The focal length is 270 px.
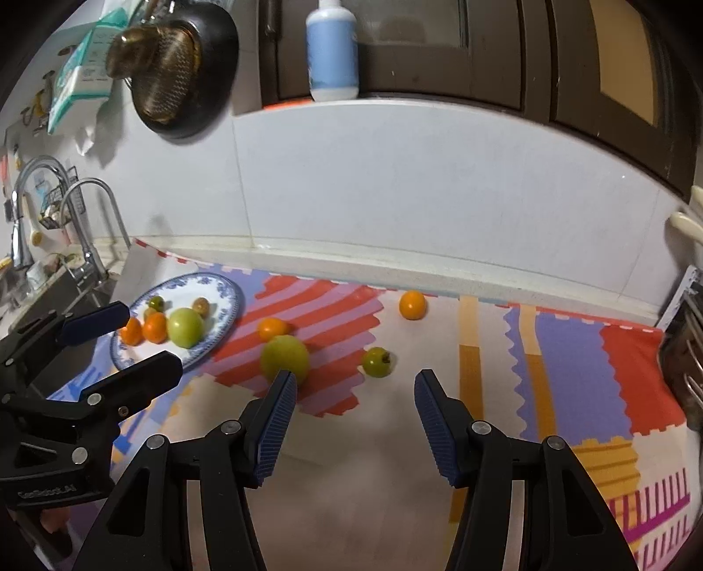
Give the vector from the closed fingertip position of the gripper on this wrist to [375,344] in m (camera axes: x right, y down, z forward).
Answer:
(0.021, 0.010, 0.169)

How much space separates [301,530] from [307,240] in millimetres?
340

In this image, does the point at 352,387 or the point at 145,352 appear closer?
the point at 352,387

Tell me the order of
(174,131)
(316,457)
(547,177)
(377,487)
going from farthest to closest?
(174,131) > (547,177) > (316,457) > (377,487)

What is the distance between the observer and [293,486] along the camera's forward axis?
17.7 centimetres

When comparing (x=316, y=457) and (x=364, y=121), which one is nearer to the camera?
(x=316, y=457)

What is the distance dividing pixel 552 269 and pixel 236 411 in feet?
1.350

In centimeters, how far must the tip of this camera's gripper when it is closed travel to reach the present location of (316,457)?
12.2

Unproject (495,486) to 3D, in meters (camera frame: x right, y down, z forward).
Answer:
(0.036, 0.046, 0.050)

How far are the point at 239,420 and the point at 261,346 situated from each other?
227mm

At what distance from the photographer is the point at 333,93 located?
0.241 metres

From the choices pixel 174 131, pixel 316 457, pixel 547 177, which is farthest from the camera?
pixel 174 131

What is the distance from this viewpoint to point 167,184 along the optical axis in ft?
1.167

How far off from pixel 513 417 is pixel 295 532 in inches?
8.66

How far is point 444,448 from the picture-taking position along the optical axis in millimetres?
75

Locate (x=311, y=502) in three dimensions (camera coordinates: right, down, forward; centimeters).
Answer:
(-3.4, 15.6, 16.7)

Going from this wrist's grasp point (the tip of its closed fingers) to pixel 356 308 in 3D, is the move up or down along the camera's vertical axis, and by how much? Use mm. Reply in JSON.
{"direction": "up", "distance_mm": 29}

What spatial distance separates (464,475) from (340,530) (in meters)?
0.155

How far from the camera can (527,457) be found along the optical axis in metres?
0.063

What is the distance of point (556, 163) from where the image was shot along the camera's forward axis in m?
0.209

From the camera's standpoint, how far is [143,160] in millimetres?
331

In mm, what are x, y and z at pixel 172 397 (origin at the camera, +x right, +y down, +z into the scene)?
(-200, 104, 234)

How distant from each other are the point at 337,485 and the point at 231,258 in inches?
14.33

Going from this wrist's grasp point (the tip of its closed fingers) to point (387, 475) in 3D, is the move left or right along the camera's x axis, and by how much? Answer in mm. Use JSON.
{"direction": "right", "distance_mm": 25}

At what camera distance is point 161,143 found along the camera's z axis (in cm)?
30.4

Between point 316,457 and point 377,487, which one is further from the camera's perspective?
point 316,457

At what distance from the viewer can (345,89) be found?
23.9 centimetres
